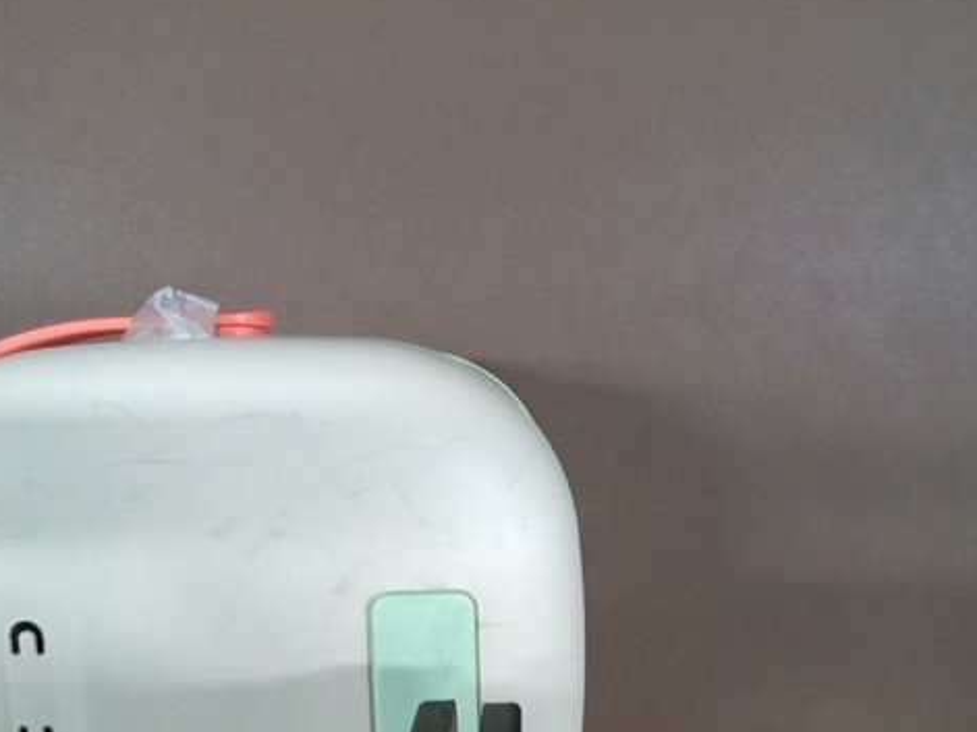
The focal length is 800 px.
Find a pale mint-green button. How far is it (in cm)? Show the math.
Position in the image: (422, 654)
Edges: (367, 682), (479, 679)
Span in the image = √((479 - 367)² + (682 - 679)²) = 112 px
Real span ≈ 2.7 cm
Depth = focal length · real span / span in the image = 800 · 2.7 / 112 = 19.3 cm
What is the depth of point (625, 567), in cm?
37.6
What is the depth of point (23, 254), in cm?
35.7
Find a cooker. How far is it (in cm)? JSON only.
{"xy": [208, 575], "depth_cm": 18.5}
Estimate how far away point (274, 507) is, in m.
0.184
